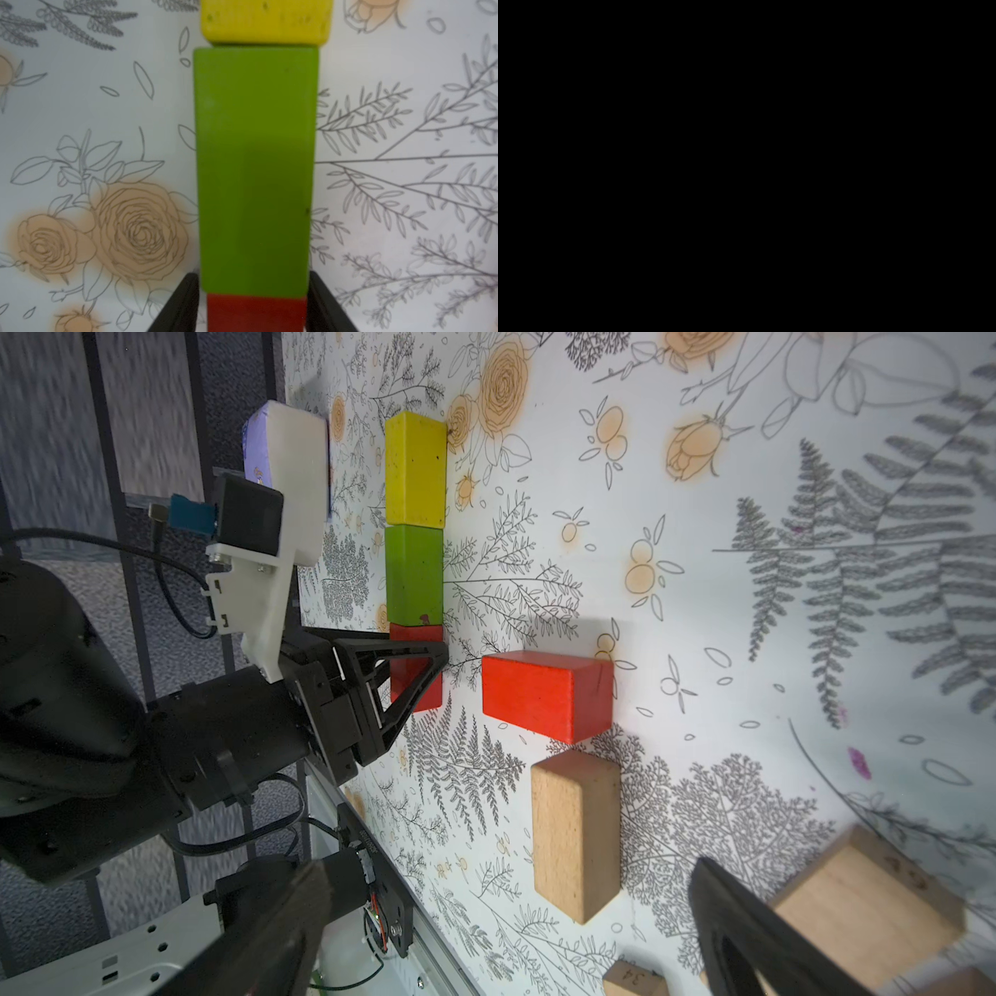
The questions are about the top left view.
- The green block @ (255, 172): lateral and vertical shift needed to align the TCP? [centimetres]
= right: 0 / up: 6
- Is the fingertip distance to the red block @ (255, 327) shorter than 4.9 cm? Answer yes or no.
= Yes.
